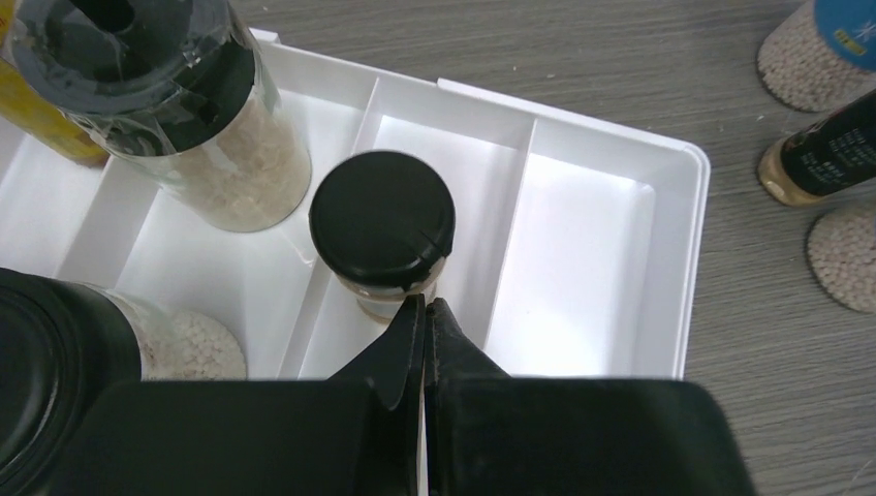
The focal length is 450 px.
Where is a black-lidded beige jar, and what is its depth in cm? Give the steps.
Position in the image: (381, 207)
Endpoints: (334, 271), (445, 184)
Apparent span = √((445 − 334)² + (271 − 184)²) = 141 px
Physical span ≈ 4.0 cm
Distance = focal length × physical span / apparent span = 450 × 4.0 / 141 = 12.8 cm
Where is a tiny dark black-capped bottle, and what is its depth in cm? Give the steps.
Position in the image: (819, 160)
Endpoints: (812, 125), (846, 188)
Apparent span = √((846 − 812)² + (188 − 125)²) = 72 px
Physical span ≈ 3.5 cm
Distance = focal length × physical span / apparent span = 450 × 3.5 / 72 = 21.9 cm
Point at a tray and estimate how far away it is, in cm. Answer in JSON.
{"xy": [579, 188], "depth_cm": 24.3}
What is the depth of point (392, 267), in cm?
12.0
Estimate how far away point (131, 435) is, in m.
0.031
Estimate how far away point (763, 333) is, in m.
0.231
